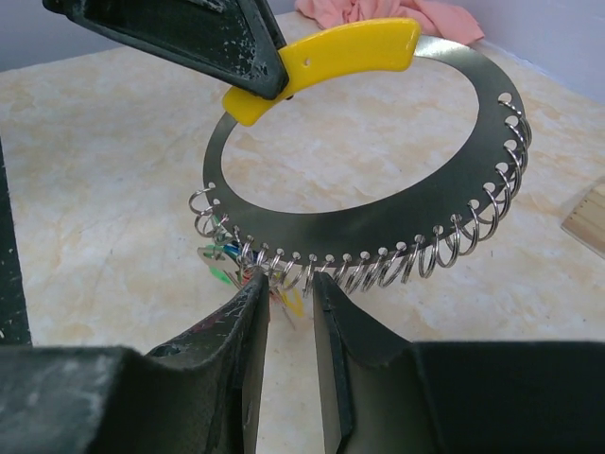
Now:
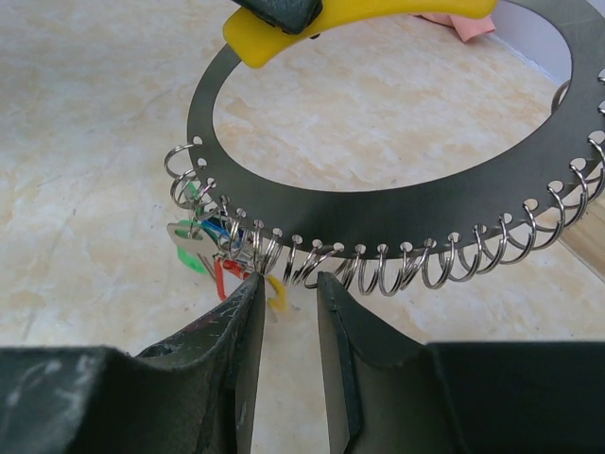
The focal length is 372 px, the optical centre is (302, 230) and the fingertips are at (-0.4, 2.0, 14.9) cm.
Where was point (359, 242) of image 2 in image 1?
[346, 252]
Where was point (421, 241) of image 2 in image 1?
[394, 245]
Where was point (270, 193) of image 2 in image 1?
[271, 220]
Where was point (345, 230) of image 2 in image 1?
[334, 243]
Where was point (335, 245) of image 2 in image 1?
[326, 257]
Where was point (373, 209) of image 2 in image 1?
[354, 220]
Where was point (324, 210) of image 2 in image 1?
[315, 229]
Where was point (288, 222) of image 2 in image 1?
[288, 242]
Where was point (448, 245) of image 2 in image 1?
[414, 246]
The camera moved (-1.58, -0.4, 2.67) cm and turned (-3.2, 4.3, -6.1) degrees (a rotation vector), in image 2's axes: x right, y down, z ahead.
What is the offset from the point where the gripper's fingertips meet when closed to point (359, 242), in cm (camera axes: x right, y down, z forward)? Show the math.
In image 1: (346, 252)
Lens distortion: small
Without the rotation = (346, 252) rotated by (3.2, -4.3, 6.1) degrees = (316, 234)
Disparity in x = 316 - 359 = -43 px
Pixels from centre = 316 - 302 = 14 px
Depth = (focal length * move right - pixels from centre * move ahead) / disparity = (372 * (-1.58) - 14 * 2.67) / (-43) = (-587.76 - 37.38) / (-43) = -625.14 / (-43) = 14.5 cm
Right of the camera = (x - centre x) * depth / focal length = (359 - 302) * 14.5 / 372 = 2.2 cm
Down from the camera = (y - centre y) * depth / focal length = (242 - 230) * 14.5 / 372 = 0.5 cm
Offset = (right, down, depth) - fingertips = (2.2, 0.5, 14.5) - (-0.4, 2.0, 14.9) = (2.6, -1.5, -0.4) cm
Between the fingers? maybe
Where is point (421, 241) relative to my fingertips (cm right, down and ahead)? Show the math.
In image 1: (394, 245)
Lens distortion: small
Without the rotation = (394, 245) rotated by (3.2, -4.3, 6.1) degrees = (364, 232)
Disparity in x = 364 - 421 = -57 px
Pixels from centre = 364 - 302 = 62 px
Depth = (focal length * move right - pixels from centre * move ahead) / disparity = (372 * (-1.58) - 62 * 2.67) / (-57) = (-587.76 - 165.54) / (-57) = -753.3 / (-57) = 13.2 cm
Right of the camera = (x - centre x) * depth / focal length = (421 - 302) * 13.2 / 372 = 4.2 cm
Down from the camera = (y - centre y) * depth / focal length = (241 - 230) * 13.2 / 372 = 0.4 cm
Offset = (right, down, depth) - fingertips = (4.2, 0.4, 13.2) - (-0.4, 2.0, 14.9) = (4.6, -1.6, -1.7) cm
Between the fingers? no
